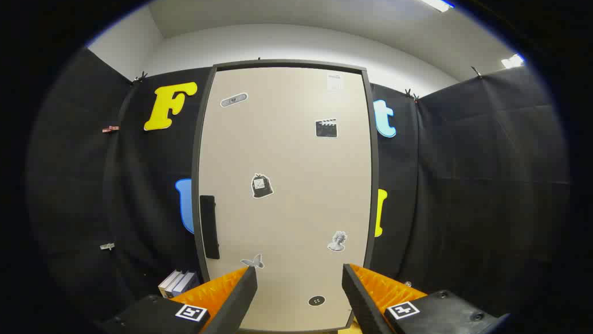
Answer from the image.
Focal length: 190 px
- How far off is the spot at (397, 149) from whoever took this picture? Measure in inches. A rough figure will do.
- 43 in
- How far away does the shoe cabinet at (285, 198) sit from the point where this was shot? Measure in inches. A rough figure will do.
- 17 in
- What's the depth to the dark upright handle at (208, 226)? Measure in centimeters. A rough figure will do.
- 39 cm
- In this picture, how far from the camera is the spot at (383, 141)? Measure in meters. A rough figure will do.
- 1.08 m
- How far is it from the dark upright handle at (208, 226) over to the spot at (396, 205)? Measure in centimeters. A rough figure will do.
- 108 cm
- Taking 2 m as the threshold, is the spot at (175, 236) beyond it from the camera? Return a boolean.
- false
